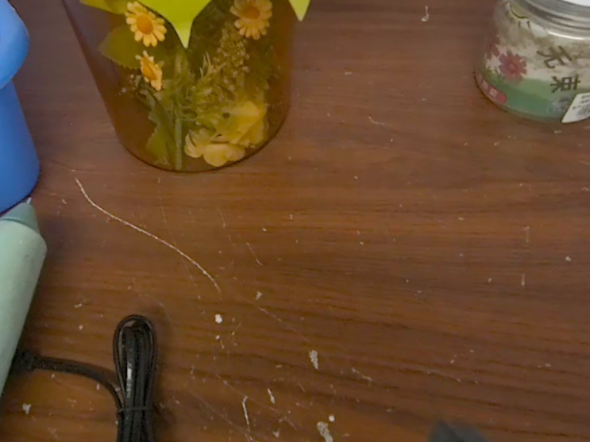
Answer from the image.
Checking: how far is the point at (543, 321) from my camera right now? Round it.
34 centimeters
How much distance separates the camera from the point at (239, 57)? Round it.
32 centimeters
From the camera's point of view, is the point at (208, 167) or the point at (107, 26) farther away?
the point at (208, 167)
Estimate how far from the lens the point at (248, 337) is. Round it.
33 centimeters
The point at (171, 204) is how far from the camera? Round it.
38 centimeters
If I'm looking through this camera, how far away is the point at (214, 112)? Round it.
35 centimeters
